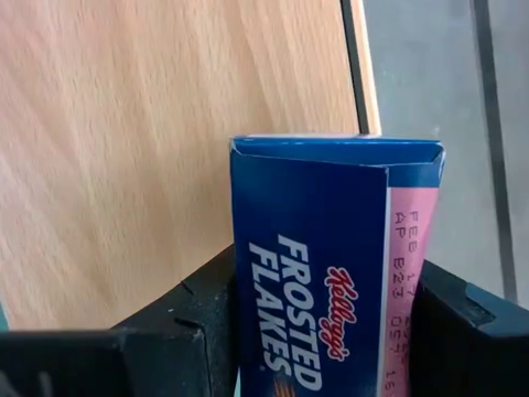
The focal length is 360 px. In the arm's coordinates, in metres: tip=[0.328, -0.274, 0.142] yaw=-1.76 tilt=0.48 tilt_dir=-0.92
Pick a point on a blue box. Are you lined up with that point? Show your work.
Blue box: at (326, 266)
Spot straight below the gripper: (250, 231)
Gap right in the picture ~ -0.016 m (measured parallel to the ground, though from here the point appears right of the landing spot)
Gap up in the picture ~ 0.006 m (measured parallel to the ground, though from here the point appears below the landing spot)
Picture right, in the arm's axes = (cos(yaw), sin(yaw)) = (cos(-1.76), sin(-1.76)) = (-0.188, -0.982)
Picture up, in the arm's axes = (-sin(yaw), cos(yaw)) = (0.982, -0.188)
Move = gap right * picture right + gap up * picture up = -0.016 * (-0.188, -0.982) + 0.006 * (0.982, -0.188) = (0.009, 0.015) m
Target = tip + move = (0.328, -0.274) + (0.009, 0.015) = (0.337, -0.259) m
Distance to move = sqrt(0.009**2 + 0.015**2) = 0.017 m
Lined up (within 0.02 m)? 0.017 < 0.02, so yes
